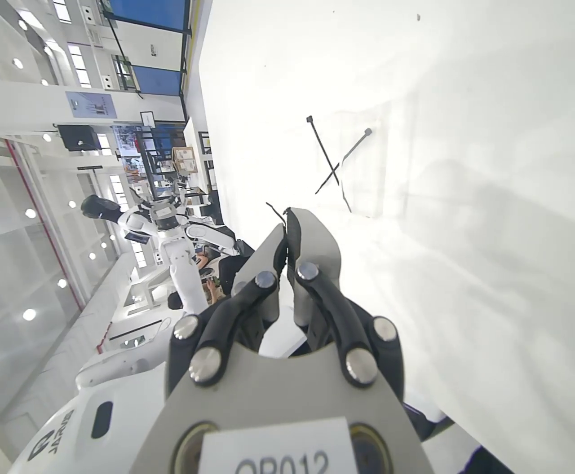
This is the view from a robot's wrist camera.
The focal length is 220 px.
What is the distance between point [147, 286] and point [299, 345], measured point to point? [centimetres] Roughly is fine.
around 606 centimetres
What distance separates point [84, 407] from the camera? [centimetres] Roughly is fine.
around 37 centimetres
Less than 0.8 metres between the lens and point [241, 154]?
yes
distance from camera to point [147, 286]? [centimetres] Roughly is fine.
around 513 centimetres
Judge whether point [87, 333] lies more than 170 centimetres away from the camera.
yes
